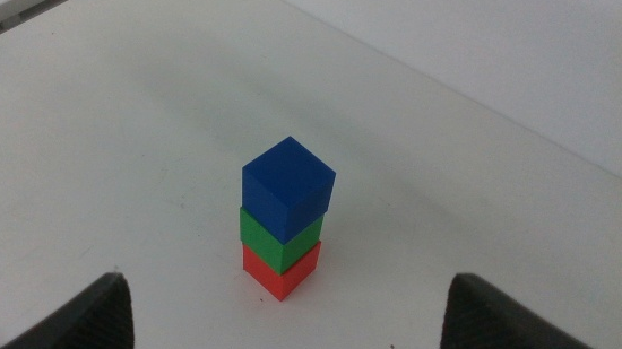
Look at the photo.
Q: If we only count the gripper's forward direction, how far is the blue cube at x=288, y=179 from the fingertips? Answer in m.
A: About 0.248 metres
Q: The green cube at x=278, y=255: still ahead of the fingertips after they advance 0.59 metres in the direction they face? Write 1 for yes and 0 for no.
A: 0
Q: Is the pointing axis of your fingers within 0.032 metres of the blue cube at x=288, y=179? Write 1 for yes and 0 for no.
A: 0
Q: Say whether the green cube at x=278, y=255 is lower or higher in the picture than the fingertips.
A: Higher
